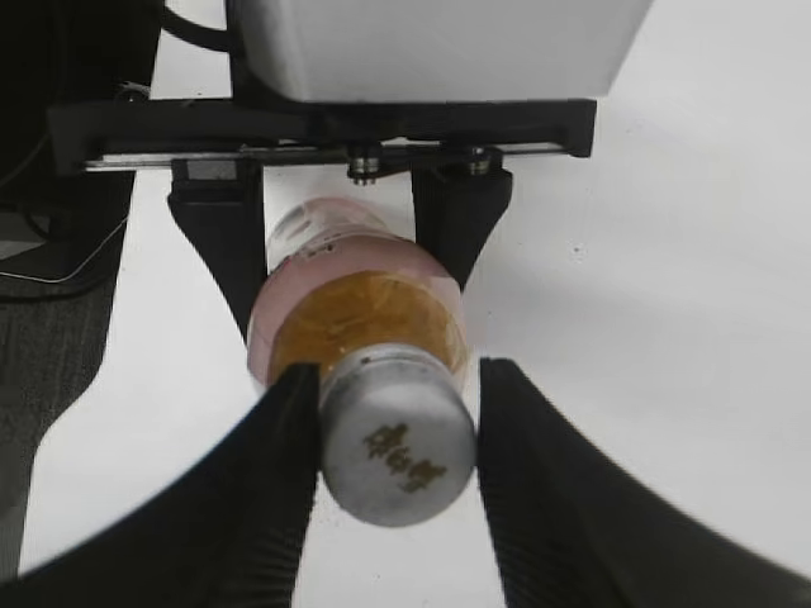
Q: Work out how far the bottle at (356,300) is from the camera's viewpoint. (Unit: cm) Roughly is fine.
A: Around 14 centimetres
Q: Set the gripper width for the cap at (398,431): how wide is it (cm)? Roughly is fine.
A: Around 3 centimetres
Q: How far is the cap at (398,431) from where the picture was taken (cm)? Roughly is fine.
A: Around 11 centimetres
